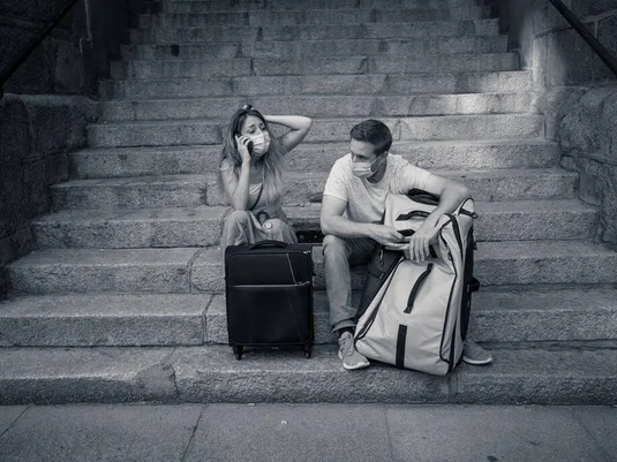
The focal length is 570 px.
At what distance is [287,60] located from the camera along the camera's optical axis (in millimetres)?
5429

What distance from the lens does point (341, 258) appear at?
3.14 meters

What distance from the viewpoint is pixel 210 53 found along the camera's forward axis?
223 inches

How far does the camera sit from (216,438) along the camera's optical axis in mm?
2729

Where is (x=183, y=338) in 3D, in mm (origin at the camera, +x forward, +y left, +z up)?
(3322, 720, -620)

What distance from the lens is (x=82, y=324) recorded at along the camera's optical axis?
332cm

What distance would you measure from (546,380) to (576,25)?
2.17m

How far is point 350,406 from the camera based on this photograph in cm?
299

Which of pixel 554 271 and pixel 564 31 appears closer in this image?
pixel 554 271

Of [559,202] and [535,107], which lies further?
[535,107]

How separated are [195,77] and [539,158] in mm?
3129

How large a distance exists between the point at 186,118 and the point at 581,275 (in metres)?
3.38

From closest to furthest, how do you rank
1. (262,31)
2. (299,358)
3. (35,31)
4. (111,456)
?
(111,456) → (299,358) → (35,31) → (262,31)

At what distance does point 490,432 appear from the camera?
272 centimetres

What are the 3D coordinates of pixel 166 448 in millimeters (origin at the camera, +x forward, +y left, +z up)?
(2662, 658, -1010)

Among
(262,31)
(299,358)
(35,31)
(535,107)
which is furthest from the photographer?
(262,31)

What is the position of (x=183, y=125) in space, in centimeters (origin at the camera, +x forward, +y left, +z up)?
(472, 102, 87)

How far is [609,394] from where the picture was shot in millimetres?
2901

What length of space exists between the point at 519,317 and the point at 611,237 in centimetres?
94

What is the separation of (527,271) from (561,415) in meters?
0.97

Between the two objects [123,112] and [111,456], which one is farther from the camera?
[123,112]

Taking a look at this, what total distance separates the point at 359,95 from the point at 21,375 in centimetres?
352

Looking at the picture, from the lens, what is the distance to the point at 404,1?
621cm
